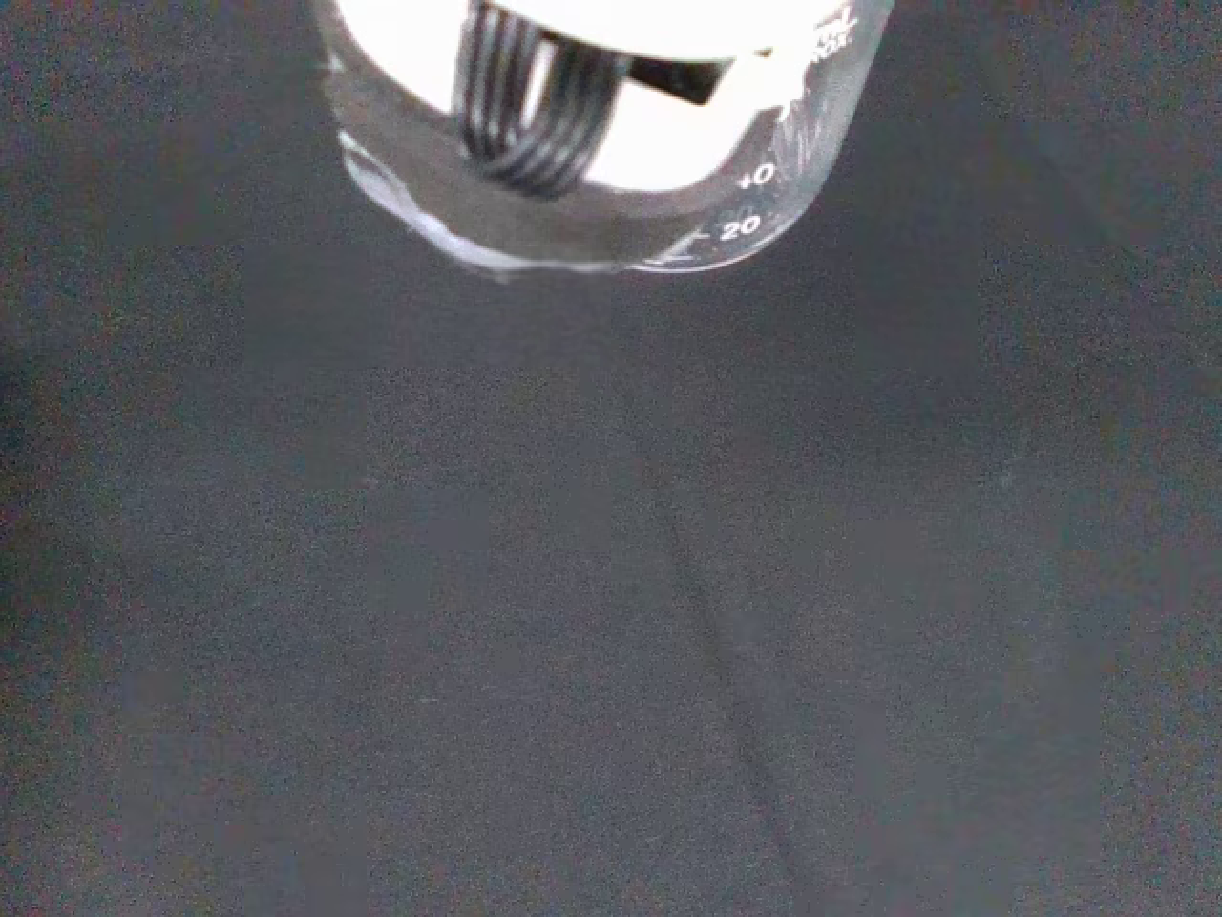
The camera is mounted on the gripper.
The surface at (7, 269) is zero millimetres above the table.
